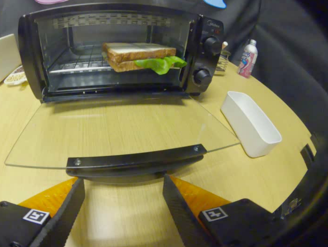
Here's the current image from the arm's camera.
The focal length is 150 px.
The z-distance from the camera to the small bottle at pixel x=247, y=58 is 523 millimetres.
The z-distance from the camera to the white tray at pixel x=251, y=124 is 218 millimetres.
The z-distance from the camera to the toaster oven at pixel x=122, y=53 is 190 millimetres.
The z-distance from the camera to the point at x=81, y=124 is 214 millimetres.
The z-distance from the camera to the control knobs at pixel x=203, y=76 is 259 millimetres.
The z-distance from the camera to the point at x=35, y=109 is 208 millimetres.
